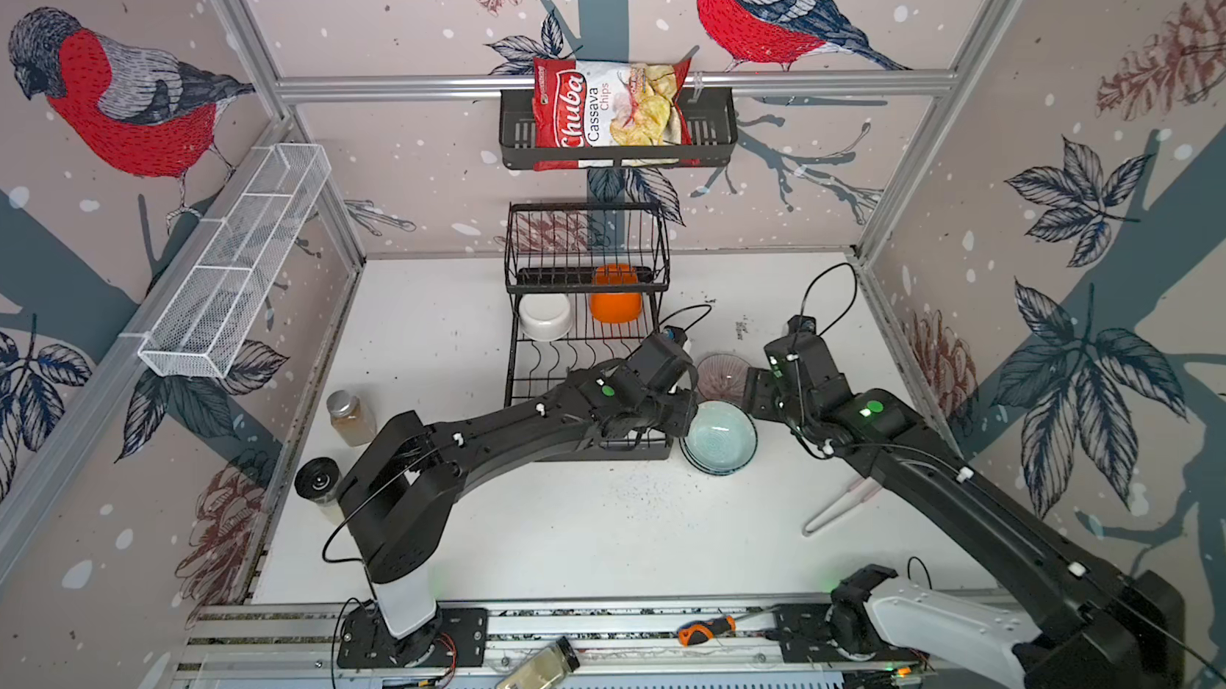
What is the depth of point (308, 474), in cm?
78.9
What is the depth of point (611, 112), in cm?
88.3
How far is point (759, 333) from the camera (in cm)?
109.2
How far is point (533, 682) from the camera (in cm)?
68.1
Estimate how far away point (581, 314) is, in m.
1.098
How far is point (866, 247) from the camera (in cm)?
124.0
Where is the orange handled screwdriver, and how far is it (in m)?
(700, 632), 0.734 m
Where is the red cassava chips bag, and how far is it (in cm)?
(588, 114), 88.4 cm
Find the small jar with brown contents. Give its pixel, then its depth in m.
(351, 419), 0.878 m
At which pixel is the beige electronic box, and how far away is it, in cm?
(521, 687), 67.6 cm
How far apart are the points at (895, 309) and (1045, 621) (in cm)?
85.0
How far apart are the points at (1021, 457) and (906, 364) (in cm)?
28.0
